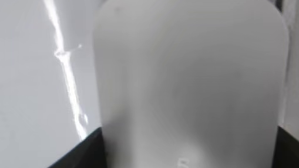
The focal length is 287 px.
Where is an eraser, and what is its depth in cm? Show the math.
Position in the image: (191, 106)
Edge pixels: (101, 112), (277, 112)
Apparent span = 277 - 101 = 176 px
Actual span ≈ 6.1 cm
Depth = focal length * actual span / apparent span = 287 * 6.1 / 176 = 9.9 cm
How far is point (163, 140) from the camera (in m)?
0.10
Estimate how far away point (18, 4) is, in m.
0.14
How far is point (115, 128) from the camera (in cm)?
10.3
